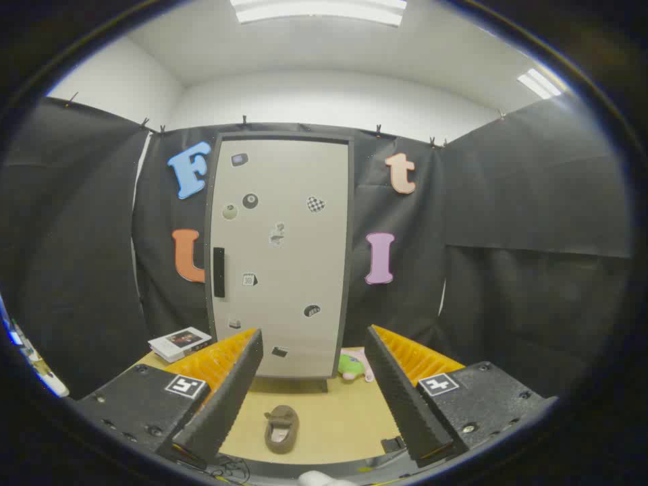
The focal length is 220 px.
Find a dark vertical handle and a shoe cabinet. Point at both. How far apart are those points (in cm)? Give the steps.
Dark vertical handle: at (219, 272), depth ≈ 54.8 cm
Shoe cabinet: at (280, 256), depth ≈ 55.4 cm
Difference in the image plane ≈ 17.5 cm
Depth difference = 55.4 − 54.8 = 0.6 cm
Total distance = √(difference in the image plane² + depth difference²) = √(17.5² + 0.6²) = 17.5 cm
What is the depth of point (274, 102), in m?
1.16
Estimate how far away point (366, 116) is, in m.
1.15
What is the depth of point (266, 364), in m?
0.57
